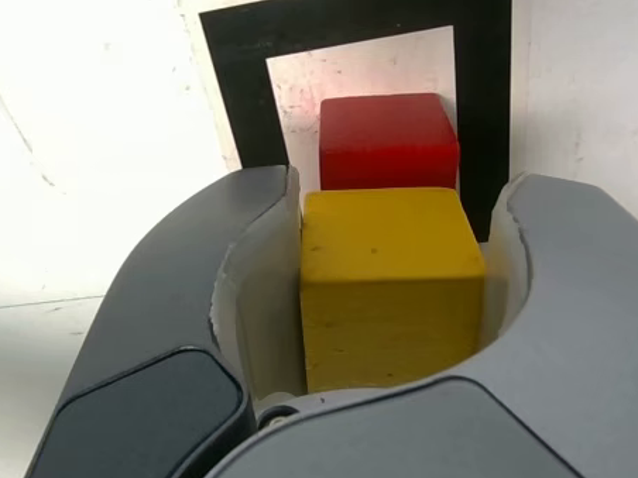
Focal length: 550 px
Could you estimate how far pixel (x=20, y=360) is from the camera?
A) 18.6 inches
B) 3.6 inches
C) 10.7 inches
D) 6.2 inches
C

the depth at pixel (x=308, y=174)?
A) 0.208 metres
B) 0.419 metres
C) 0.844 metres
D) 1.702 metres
A

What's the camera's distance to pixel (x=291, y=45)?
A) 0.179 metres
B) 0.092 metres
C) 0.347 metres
A

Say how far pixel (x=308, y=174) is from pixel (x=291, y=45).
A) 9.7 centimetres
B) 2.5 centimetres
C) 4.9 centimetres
C

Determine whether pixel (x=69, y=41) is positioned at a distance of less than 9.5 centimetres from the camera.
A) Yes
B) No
B

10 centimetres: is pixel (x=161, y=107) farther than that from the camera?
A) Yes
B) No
A

